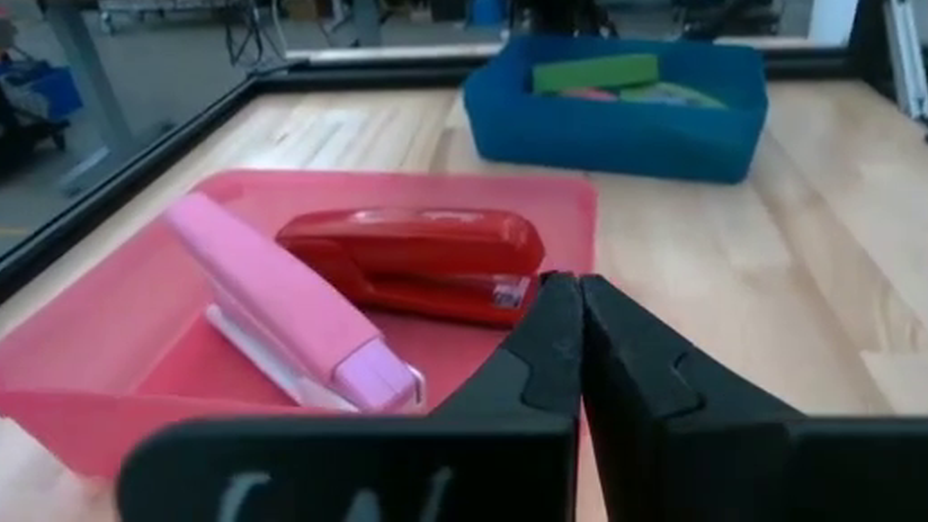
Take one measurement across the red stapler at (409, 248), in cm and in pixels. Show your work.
Real size ~ 6.0 cm
Edge pixels: (402, 310), (415, 210)
Apparent size = sqrt((415 - 402)**2 + (310 - 210)**2) = 101 px
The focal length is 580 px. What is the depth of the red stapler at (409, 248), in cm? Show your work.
Depth = focal length * real size / apparent size = 580 * 6.0 / 101 = 34.5 cm
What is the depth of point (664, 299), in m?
0.352
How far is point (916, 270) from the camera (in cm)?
36.2
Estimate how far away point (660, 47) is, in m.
0.590
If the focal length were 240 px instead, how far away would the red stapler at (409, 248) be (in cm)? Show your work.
Depth = focal length * real size / apparent size = 240 * 6.0 / 101 = 14.3 cm
